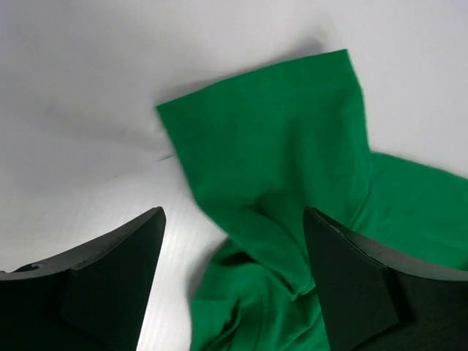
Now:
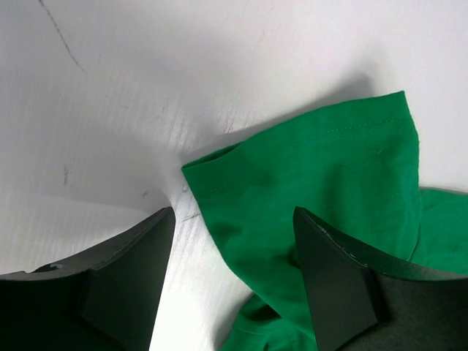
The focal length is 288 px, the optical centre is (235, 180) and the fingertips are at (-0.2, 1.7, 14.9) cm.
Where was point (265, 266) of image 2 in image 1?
[234, 213]
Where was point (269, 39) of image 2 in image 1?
out of view
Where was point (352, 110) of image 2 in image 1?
[305, 66]
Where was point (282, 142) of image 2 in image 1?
[247, 91]
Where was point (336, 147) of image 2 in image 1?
[294, 100]
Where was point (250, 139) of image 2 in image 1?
[219, 84]
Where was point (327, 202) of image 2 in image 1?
[288, 152]
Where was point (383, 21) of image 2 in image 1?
out of view
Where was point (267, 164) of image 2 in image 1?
[235, 112]
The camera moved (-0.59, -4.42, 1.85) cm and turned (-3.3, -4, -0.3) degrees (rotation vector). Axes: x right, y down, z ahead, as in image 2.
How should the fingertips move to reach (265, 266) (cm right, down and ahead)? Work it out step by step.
Same point in image 1: (234, 213)
Lens distortion: small
Corrected for the turn = (234, 213) rotated by (3.3, 4, 0.3) degrees = (254, 196)
Disparity in y = 196 - 266 = -70 px
Pixels from centre = 196 - 180 = 16 px
Depth = (focal length · move down - pixels from centre · move ahead) / disparity = (288 · (-4.42) - 16 · 1.85) / (-70) = (-1272.96 - 29.6) / (-70) = -1302.56 / (-70) = 18.6 cm
Right of the camera = (x - centre x) · depth / focal length = (265 - 235) · 18.6 / 288 = 1.9 cm
Down from the camera = (y - centre y) · depth / focal length = (266 - 180) · 18.6 / 288 = 5.6 cm
From the fingertips = (right, down, depth) - fingertips = (1.9, 5.6, 18.6) - (-0.2, 1.7, 14.9) = (2.1, 3.9, 3.7) cm
Would the fingertips close on that exact spot? no
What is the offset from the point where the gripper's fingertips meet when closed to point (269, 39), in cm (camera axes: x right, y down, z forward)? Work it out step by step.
Same point in image 1: out of view, so can't triangulate
Estimated depth ≈ 13.7 cm
Right of the camera = (x - centre x) · depth / focal length = (269 - 235) · 13.7 / 288 = 1.6 cm
Down from the camera = (y - centre y) · depth / focal length = (39 - 180) · 13.7 / 288 = -6.7 cm
From the fingertips = (right, down, depth) - fingertips = (1.6, -6.7, 13.7) - (-0.2, 1.7, 14.9) = (1.8, -8.4, -1.2) cm
Would the fingertips close on that exact spot? no
